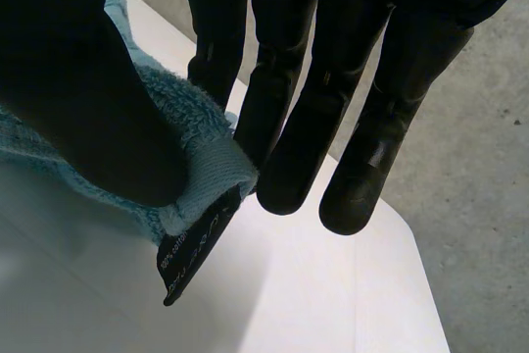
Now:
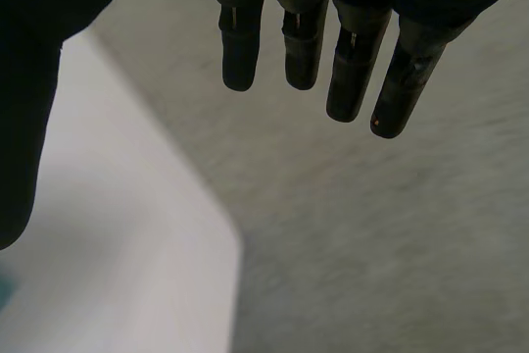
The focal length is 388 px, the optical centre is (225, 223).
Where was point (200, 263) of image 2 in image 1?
[387, 236]
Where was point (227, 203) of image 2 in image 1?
[388, 193]
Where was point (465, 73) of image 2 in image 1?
out of view
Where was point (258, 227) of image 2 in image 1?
[423, 210]
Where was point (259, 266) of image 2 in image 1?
[432, 247]
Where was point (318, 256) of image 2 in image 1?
[494, 224]
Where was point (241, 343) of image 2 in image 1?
hidden
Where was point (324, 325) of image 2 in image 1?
[520, 296]
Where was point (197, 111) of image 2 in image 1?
[345, 120]
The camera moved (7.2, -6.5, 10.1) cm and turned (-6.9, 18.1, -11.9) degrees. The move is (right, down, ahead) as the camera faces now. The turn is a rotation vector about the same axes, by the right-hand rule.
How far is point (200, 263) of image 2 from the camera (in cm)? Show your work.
Same point in image 1: (387, 236)
Lens distortion: small
With the camera's turn undone = (387, 236) rotated by (6.9, -18.1, 11.9) degrees = (256, 208)
Shift in x = 256 - 200 = 56 px
Pixels from centre = 256 - 225 = 31 px
Depth = (focal length * move right - pixels from centre * move ahead) / shift = (388 * 7.2 - 31 * 10.1) / 56 = (2793.6 - 313.1) / 56 = 2480.5 / 56 = 44.3 cm
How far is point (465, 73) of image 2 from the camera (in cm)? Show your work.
Same point in image 1: out of view, so can't triangulate
Depth by eye: about 48.0 cm
